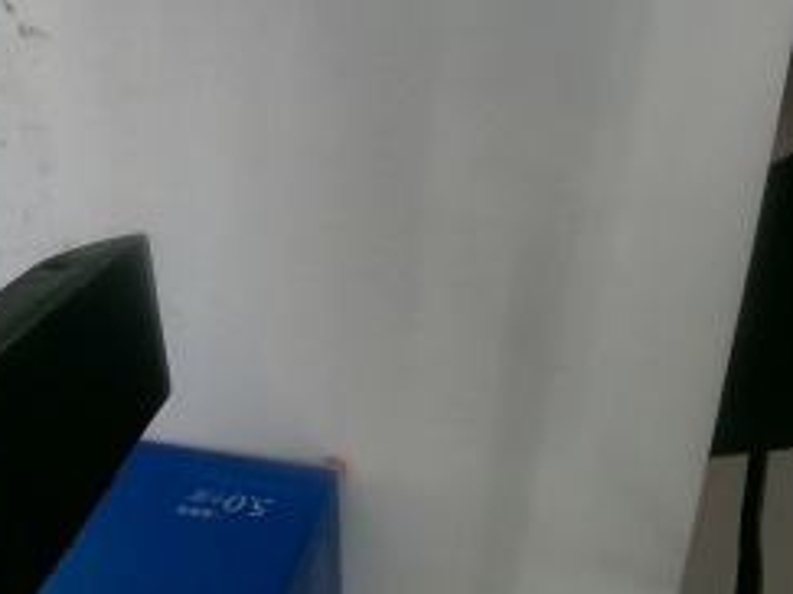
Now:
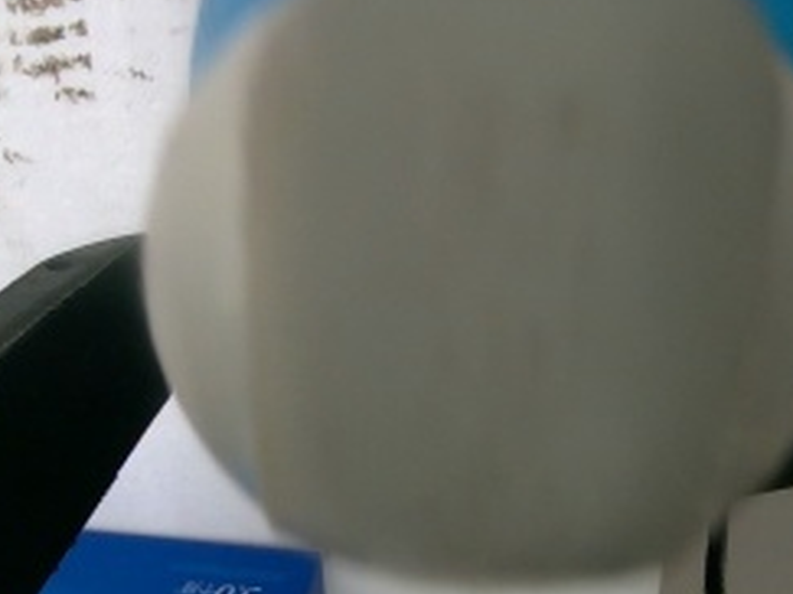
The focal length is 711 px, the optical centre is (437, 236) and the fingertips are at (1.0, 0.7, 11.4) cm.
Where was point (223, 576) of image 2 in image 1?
[234, 486]
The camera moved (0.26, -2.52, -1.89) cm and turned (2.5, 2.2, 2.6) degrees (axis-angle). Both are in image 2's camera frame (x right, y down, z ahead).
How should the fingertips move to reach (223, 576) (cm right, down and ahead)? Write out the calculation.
In image 1: (234, 486)
Lens distortion: small
With the camera's turn undone = (234, 486) rotated by (-2.5, -2.2, -2.6) degrees = (213, 534)
Disparity in y = 534 - 576 = -42 px
Pixels from centre = 534 - 236 = 298 px
Depth = (focal length * move down - pixels from centre * move ahead) / disparity = (711 * (-2.52) - 298 * (-1.89)) / (-42) = (-1791.72 - (-563.22)) / (-42) = -1228.5 / (-42) = 29.2 cm
Right of the camera = (x - centre x) * depth / focal length = (223 - 437) * 29.2 / 711 = -8.8 cm
Down from the camera = (y - centre y) * depth / focal length = (576 - 236) * 29.2 / 711 = 14.0 cm
From the fingertips = (right, down, depth) - fingertips = (-8.8, 14.0, 29.2) - (1.0, 0.7, 11.4) = (-9.8, 13.3, 17.8) cm
Between the fingers? no
